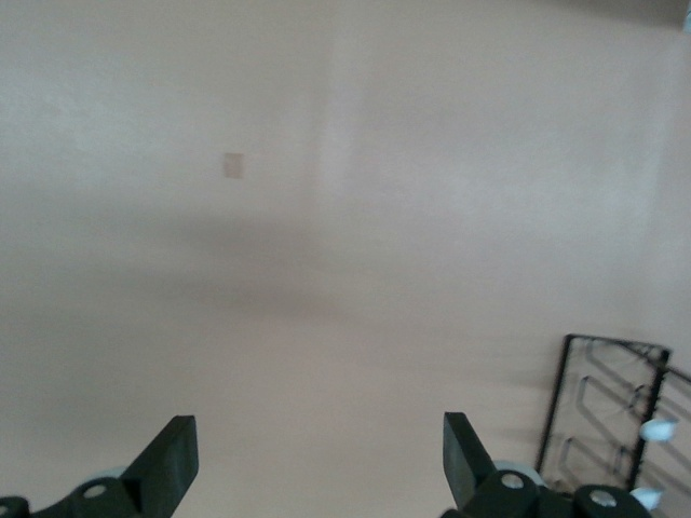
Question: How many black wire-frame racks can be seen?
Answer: Just one.

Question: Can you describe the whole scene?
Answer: A mostly empty, pale, slightly shiny surface fills the view, with faint shadows and a small pinkish-beige square at the upper left. A black wire rack-like object with pale blue tips stands at the lower right. Dark gripper parts stick up from the bottom edge.

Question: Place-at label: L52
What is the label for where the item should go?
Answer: The label is L52.

Question: What distance separates pixel <202, 216> from the spot at pixel <605, 421>? In centimeters, please. No need to be exact.
Answer: about 59 cm

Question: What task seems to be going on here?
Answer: Unclear; possibly approaching a rack.

